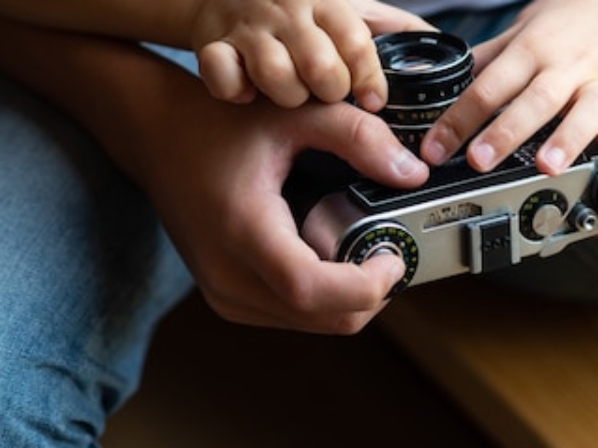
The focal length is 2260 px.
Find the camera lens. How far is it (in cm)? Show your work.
Position in the image: (422, 79)
Opposite edges: (402, 141), (437, 32)
Apparent size = sqrt((437 - 402)**2 + (141 - 32)**2) = 114 px
Physical size ~ 4.2 cm
Distance = focal length * physical size / apparent size = 2260 * 4.2 / 114 = 83.3 cm
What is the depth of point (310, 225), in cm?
82.2
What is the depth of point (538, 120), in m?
0.822
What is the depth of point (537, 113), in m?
0.822
